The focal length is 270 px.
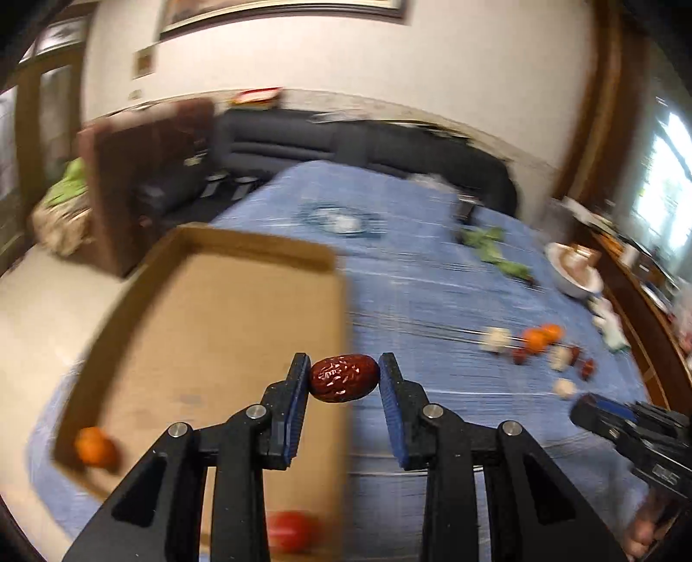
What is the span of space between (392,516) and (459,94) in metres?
1.744

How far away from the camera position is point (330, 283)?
312mm

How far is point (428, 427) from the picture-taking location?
2.68 inches

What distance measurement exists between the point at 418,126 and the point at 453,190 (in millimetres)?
548

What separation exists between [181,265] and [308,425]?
234 millimetres

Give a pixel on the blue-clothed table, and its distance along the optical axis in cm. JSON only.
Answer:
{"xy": [432, 302], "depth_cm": 32.8}

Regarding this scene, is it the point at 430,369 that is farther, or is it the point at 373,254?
the point at 373,254

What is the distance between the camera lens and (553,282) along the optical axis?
437mm

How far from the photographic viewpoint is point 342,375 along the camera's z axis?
0.107 meters

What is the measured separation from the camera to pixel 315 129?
120.8cm

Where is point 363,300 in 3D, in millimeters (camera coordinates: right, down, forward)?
(22, 11, 309)

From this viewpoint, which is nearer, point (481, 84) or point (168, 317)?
point (168, 317)

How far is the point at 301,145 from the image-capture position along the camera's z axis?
125.3 cm

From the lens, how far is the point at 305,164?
0.635 metres

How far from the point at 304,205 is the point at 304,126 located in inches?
41.09

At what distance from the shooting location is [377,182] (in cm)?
64.1

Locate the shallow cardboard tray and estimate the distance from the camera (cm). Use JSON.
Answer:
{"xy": [207, 311], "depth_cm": 24.0}

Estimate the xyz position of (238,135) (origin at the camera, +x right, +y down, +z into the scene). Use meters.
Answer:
(-0.613, -0.903, 1.268)

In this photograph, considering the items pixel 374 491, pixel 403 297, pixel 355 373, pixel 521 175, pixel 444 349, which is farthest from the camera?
pixel 521 175
